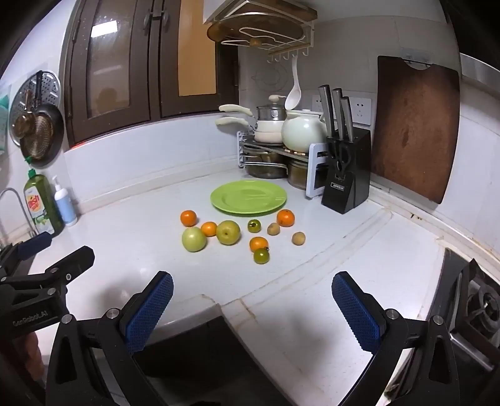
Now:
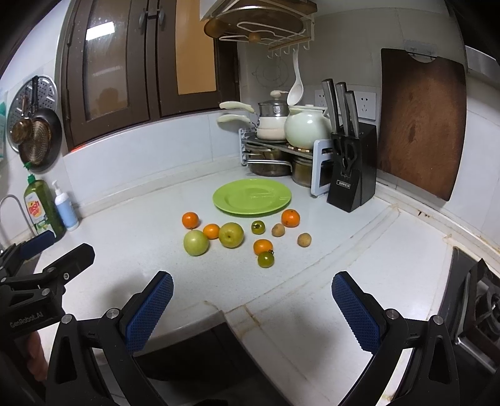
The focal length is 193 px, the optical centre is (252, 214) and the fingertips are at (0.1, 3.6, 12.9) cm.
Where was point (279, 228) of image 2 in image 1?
[274, 227]
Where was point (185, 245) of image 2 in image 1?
[183, 242]
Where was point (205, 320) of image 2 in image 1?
[202, 313]
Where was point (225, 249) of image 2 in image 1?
[222, 246]
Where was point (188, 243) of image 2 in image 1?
[187, 240]
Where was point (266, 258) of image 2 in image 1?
[262, 255]
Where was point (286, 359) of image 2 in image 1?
[281, 352]
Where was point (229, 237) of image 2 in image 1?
[226, 234]
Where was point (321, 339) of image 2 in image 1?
[317, 334]
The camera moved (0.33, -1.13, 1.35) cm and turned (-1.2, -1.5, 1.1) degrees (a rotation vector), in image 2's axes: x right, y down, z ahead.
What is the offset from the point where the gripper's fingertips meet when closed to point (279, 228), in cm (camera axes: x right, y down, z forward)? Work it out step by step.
Same point in image 1: (274, 227)
Lens distortion: small
With the camera's turn undone = (274, 227) rotated by (1.2, 1.5, -1.1) degrees = (279, 223)
Disparity in y = 223 − 228 = -5 px, too small to triangulate
Depth by eye ≈ 39.2 cm
Right of the camera = (x − centre x) × depth / focal length = (279 − 252) × 39.2 / 193 = 5.5 cm
Down from the camera = (y − centre y) × depth / focal length = (228 − 214) × 39.2 / 193 = 2.8 cm
From the fingertips = (right, down, depth) − fingertips = (5.5, 2.8, 39.2) − (0.1, 3.6, 12.9) = (5.4, -0.8, 26.3) cm
If I closed now, would that point be between the fingertips? no
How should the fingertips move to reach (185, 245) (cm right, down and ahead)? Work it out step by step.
Same point in image 1: (183, 242)
Lens distortion: small
With the camera's turn undone = (183, 242) rotated by (1.2, 1.5, -1.1) degrees = (189, 239)
Disparity in y = 239 − 245 = -6 px, too small to triangulate
Depth by eye ≈ 35.5 cm
Right of the camera ≈ -13.0 cm
Down from the camera ≈ 6.1 cm
From the fingertips = (right, down, depth) − fingertips = (-13.0, 6.1, 35.5) − (0.1, 3.6, 12.9) = (-13.1, 2.5, 22.6) cm
If I closed now, would that point be between the fingertips? no
